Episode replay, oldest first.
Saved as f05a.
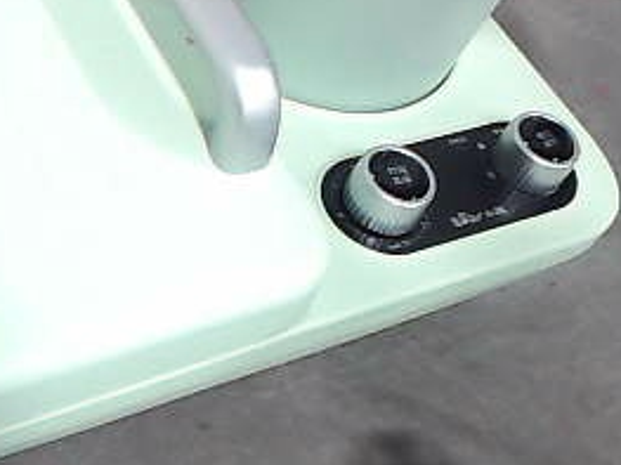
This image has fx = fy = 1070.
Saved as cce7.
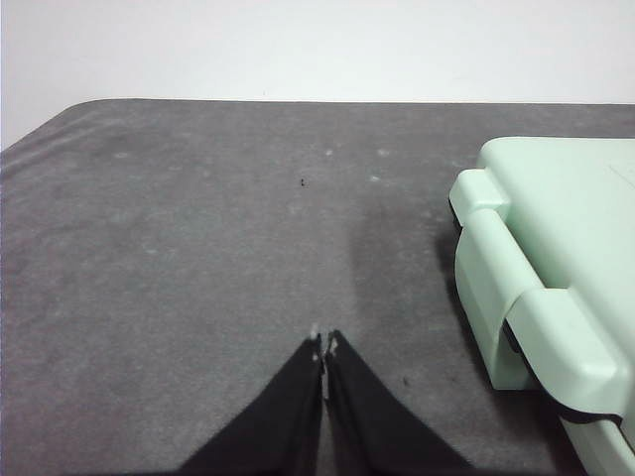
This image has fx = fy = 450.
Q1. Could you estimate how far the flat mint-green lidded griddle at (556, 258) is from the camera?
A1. around 8.5 inches

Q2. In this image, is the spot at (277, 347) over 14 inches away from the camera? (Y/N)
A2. N

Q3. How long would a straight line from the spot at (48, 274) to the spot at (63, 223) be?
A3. around 2.9 inches

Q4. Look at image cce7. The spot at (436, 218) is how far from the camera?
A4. around 15.9 inches

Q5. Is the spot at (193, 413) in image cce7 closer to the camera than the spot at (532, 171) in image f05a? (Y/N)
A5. Y

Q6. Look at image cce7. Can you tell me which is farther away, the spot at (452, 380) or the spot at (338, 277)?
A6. the spot at (338, 277)

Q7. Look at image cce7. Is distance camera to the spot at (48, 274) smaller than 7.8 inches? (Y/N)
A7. N

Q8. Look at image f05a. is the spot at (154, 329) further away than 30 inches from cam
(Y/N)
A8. N

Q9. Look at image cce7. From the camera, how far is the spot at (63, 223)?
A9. around 15.2 inches

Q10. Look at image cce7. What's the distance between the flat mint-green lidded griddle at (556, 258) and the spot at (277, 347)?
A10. around 6.3 inches

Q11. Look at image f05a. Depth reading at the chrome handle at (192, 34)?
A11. around 15.0 inches

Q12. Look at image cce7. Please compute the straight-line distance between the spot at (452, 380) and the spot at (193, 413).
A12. around 5.6 inches

